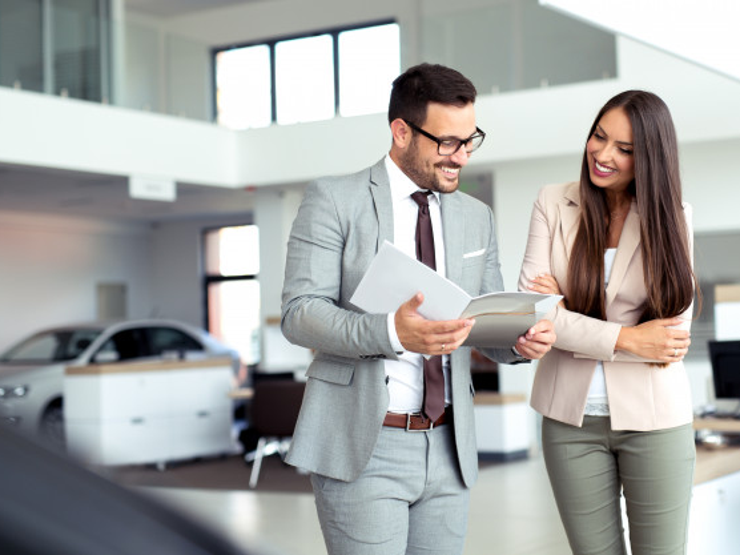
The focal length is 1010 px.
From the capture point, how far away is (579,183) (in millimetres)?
2439

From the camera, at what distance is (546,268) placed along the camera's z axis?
2.47 metres

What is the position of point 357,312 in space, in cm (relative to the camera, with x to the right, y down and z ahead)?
(-3, 7, 207)

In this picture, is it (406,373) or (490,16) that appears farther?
(490,16)

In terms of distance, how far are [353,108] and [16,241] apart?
7031 mm

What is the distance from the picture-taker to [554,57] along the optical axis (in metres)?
10.3

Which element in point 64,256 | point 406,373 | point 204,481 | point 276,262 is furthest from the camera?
point 64,256

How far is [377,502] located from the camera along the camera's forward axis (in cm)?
199

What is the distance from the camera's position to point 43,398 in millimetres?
9799

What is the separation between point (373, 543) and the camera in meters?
1.97

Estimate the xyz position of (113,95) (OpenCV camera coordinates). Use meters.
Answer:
(-2.80, -1.99, 11.10)

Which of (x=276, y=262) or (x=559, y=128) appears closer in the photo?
(x=559, y=128)

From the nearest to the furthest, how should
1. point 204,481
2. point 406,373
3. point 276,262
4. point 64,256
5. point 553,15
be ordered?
point 406,373
point 204,481
point 553,15
point 276,262
point 64,256

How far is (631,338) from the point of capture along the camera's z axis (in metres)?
2.26

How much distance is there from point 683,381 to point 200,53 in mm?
10757

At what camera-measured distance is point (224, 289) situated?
1716cm

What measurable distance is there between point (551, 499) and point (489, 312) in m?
5.75

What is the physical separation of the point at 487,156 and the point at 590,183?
27.0 ft

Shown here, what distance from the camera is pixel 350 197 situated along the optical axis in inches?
81.8

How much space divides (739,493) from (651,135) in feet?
10.3

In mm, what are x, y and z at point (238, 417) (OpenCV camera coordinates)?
(-1433, 1527, 11082)

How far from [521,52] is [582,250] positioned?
8482 millimetres

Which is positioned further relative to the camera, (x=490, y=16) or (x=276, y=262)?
(x=276, y=262)
